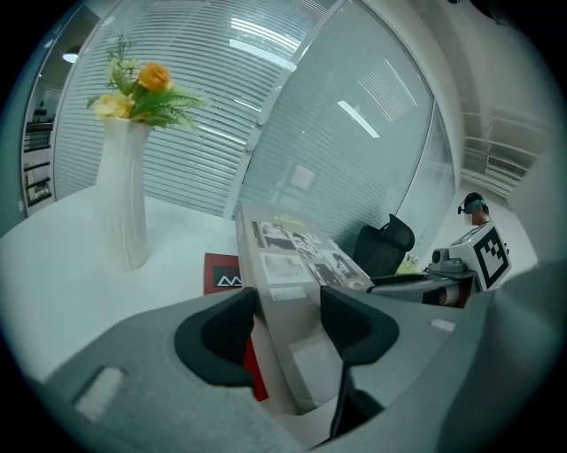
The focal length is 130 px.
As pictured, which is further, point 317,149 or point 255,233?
point 317,149

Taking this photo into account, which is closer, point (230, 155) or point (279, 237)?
point (279, 237)

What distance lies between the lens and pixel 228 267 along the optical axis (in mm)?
238

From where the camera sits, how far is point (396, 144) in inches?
23.55

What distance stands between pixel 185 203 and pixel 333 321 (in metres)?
0.556

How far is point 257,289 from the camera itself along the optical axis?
9.5 cm

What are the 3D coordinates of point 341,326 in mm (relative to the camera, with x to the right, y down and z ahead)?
(32, 58, 61)

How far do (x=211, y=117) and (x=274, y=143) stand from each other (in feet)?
0.784

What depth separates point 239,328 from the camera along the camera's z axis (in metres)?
0.064

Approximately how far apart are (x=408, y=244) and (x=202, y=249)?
111.8 cm

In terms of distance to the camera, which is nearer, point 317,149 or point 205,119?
point 205,119

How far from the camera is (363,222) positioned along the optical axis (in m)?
0.784

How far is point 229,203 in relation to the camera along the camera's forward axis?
1.552ft

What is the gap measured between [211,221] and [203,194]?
0.366 ft

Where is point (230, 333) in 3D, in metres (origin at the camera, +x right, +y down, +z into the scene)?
(-0.029, 0.058, 0.056)

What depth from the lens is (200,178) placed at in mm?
414

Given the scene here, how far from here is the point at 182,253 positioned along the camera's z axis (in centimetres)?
25.0

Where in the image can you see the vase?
(124, 204)
